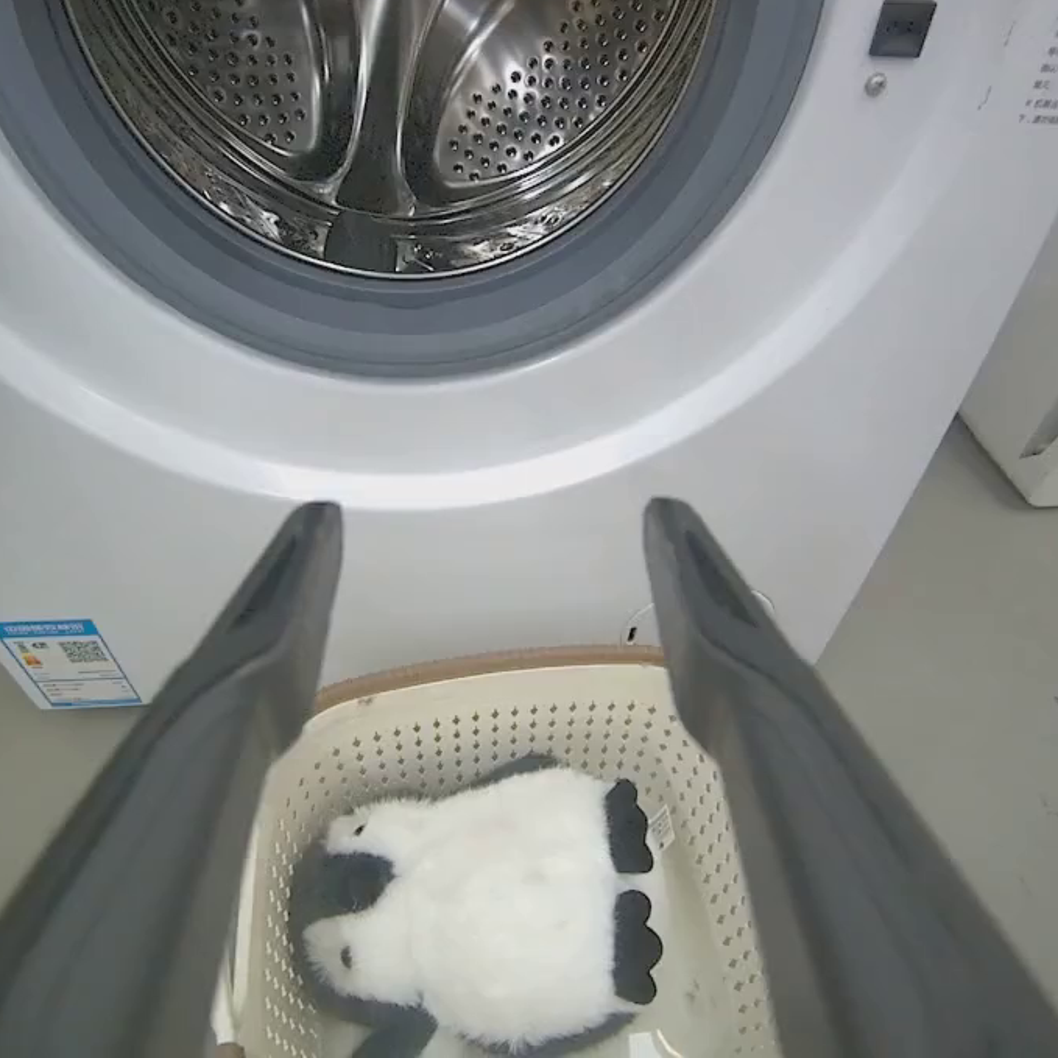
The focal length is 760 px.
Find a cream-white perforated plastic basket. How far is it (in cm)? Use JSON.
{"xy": [413, 728], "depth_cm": 48.7}
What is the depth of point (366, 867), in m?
0.43
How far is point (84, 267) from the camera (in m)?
0.36
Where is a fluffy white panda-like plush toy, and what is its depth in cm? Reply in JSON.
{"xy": [469, 912], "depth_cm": 39.0}
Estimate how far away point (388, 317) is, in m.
0.41
